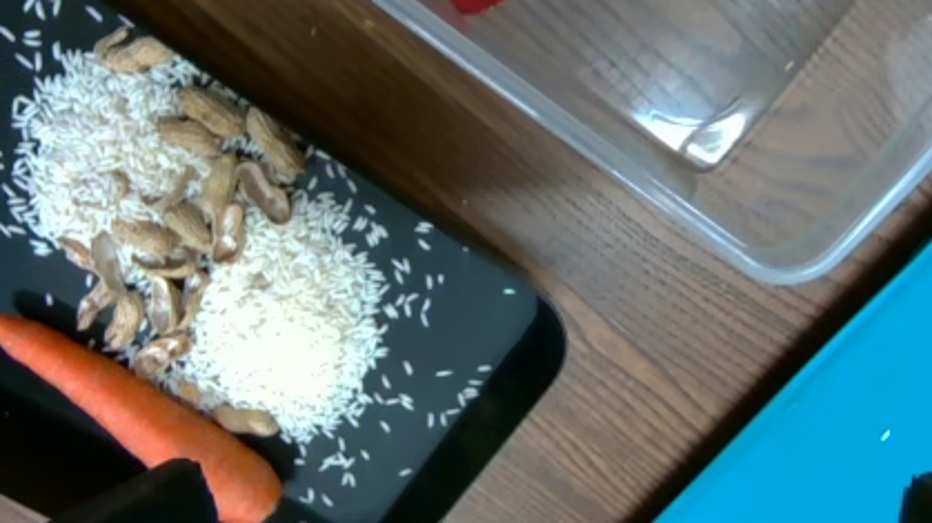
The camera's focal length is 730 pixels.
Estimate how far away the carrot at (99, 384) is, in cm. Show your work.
Actual size ≈ 13.2 cm
Edges: (6, 316), (271, 511)
Apparent size = √((271 − 6)² + (511 − 316)²) = 329 px
Distance = focal length × actual size / apparent size = 730 × 13.2 / 329 = 29.3 cm
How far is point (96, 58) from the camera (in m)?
0.27
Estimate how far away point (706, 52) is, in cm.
28.1
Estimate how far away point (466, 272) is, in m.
0.30
